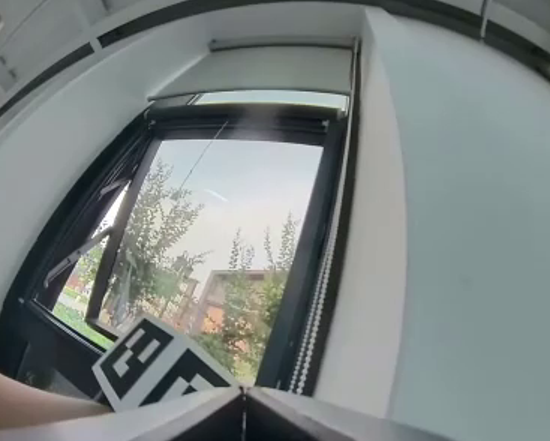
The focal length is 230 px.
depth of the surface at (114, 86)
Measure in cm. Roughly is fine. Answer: 65 cm.
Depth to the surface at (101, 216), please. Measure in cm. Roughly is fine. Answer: 65 cm.
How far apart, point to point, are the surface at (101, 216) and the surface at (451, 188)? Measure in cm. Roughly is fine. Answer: 87 cm.
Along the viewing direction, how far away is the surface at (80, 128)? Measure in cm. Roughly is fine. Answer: 55 cm.
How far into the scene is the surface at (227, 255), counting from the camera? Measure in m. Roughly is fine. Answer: 0.60 m.
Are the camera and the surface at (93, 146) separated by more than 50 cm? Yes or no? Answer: Yes.
